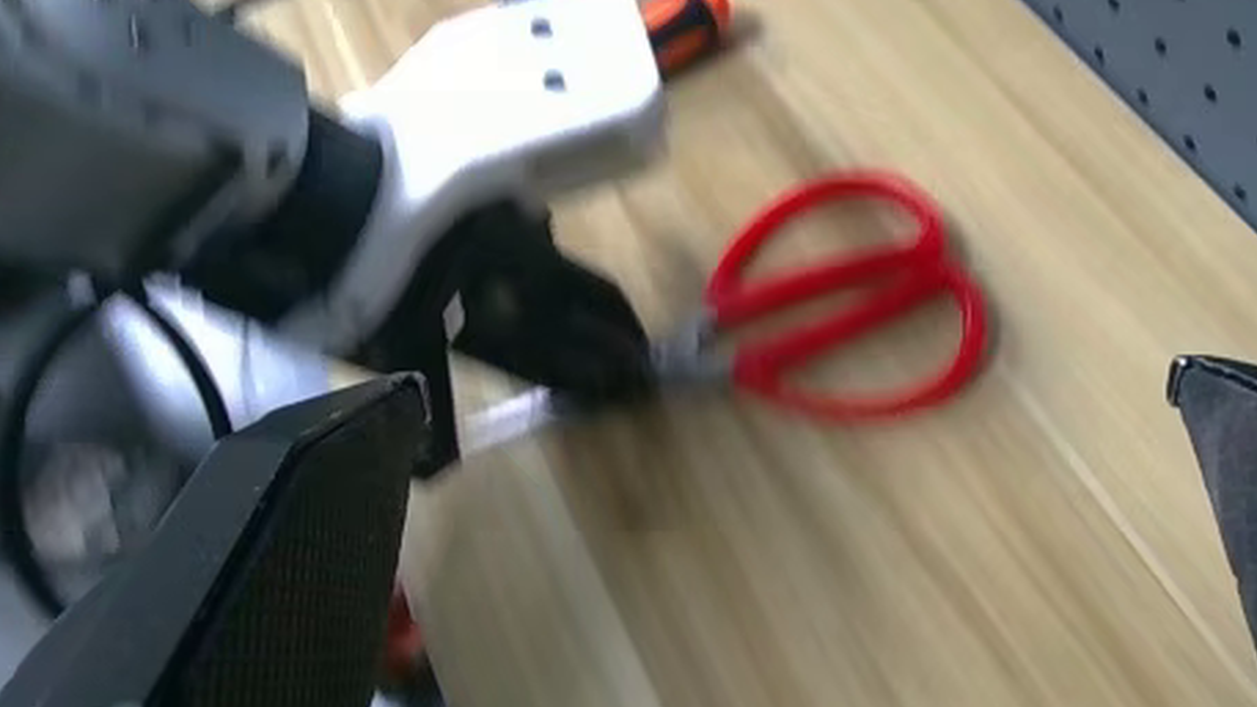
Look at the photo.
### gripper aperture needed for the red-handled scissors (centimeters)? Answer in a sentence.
It's about 8.9 centimetres across.

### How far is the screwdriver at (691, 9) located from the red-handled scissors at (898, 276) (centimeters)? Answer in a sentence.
That's roughly 13.4 centimetres.

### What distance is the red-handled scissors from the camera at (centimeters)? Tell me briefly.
Depth: 35.7 centimetres.

